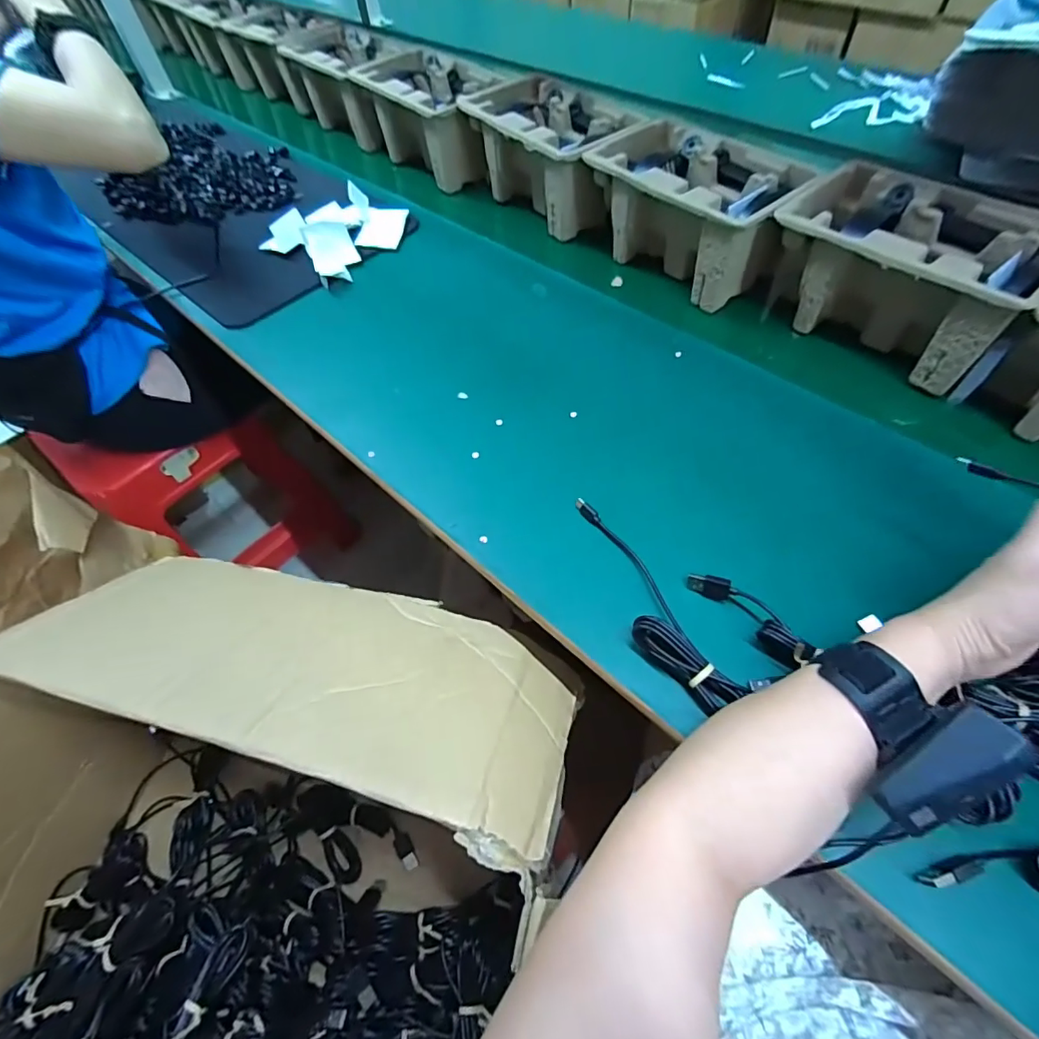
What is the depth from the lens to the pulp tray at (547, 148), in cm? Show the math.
Edge pixels: (458, 98), (602, 224)
True span parallel to the image plane ≈ 26.2 cm
Span in the image = √((602 - 458)² + (224 - 98)²) = 191 px
Focal length ≈ 510 px
Distance = focal length × true span / span in the image = 510 × 26.2 / 191 = 70.0 cm
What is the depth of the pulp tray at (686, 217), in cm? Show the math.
Edge pixels: (584, 153), (773, 255)
True span parallel to the image plane ≈ 25.2 cm
Span in the image = √((773 - 584)² + (255 - 153)²) = 215 px
Distance = focal length × true span / span in the image = 510 × 25.2 / 215 = 59.8 cm
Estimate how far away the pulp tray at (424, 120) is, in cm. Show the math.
Edge pixels: (349, 77), (500, 78)
True span parallel to the image plane ≈ 23.2 cm
Span in the image = √((500 - 349)² + (78 - 77)²) = 151 px
Distance = focal length × true span / span in the image = 510 × 23.2 / 151 = 78.4 cm
